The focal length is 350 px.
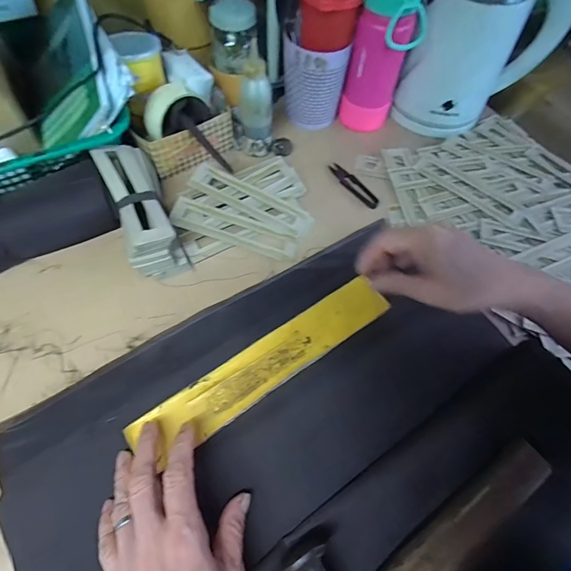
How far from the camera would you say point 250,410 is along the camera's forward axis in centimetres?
31.9

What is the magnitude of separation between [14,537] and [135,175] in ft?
1.157

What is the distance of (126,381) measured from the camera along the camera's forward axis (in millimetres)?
336

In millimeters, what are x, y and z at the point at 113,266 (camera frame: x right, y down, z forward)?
(-203, -23, 419)

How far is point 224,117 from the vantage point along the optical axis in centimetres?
47.7

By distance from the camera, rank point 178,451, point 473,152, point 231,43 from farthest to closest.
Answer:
1. point 473,152
2. point 231,43
3. point 178,451

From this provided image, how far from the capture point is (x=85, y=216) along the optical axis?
404 millimetres

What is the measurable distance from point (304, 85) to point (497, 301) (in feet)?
1.270

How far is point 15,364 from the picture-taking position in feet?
1.180

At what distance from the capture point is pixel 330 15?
444 millimetres

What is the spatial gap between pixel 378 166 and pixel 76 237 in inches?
16.11

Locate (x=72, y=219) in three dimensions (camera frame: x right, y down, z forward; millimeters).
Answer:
(-241, -74, 401)

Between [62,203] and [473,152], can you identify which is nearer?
[62,203]

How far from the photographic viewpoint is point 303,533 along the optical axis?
0.912 feet

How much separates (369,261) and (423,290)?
2.18 inches

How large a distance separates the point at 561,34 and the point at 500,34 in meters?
0.091

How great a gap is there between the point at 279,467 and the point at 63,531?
6.78 inches

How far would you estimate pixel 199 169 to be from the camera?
1.521 ft

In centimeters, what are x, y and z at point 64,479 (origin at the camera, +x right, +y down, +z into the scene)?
(-18.1, 15.9, 29.0)

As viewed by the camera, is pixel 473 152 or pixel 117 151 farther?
pixel 473 152

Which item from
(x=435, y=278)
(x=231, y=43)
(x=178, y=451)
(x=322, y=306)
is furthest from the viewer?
(x=231, y=43)

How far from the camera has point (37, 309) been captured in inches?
15.41

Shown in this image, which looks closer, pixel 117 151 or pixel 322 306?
pixel 322 306
